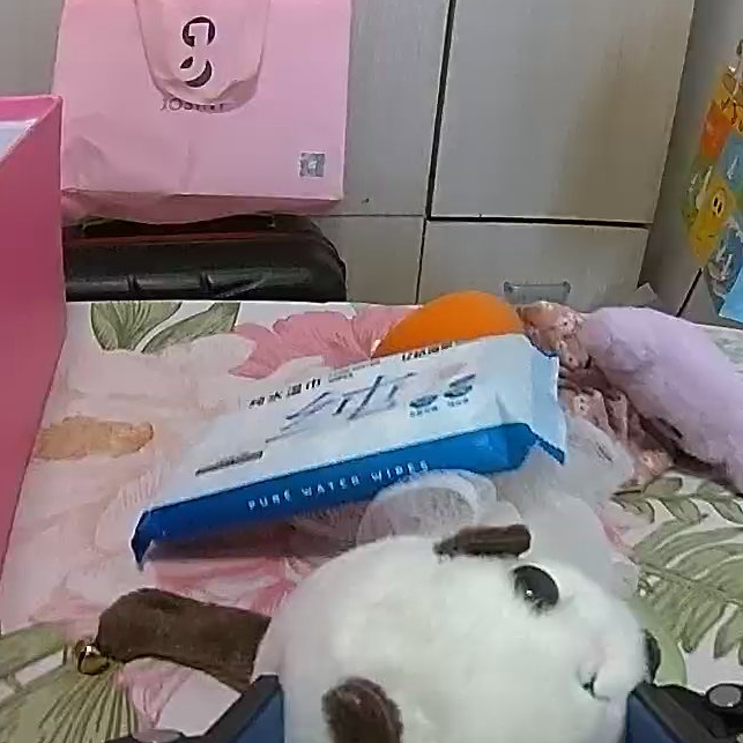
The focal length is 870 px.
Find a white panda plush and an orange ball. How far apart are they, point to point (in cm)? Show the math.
White panda plush: pixel (455, 684), depth ≈ 13.8 cm
Orange ball: pixel (462, 314), depth ≈ 29.7 cm
Gap in the image plane ≈ 9.4 cm
Depth gap = 29.7 − 13.8 = 15.9 cm
Straight-line distance = √(gap in the image plane² + depth gap²) = √(9.4² + 15.9²) = 18.5 cm
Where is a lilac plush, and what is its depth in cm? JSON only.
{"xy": [661, 361], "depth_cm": 30.0}
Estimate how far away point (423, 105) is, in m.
0.98
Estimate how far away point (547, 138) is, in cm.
106.3
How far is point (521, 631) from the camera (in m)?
0.14
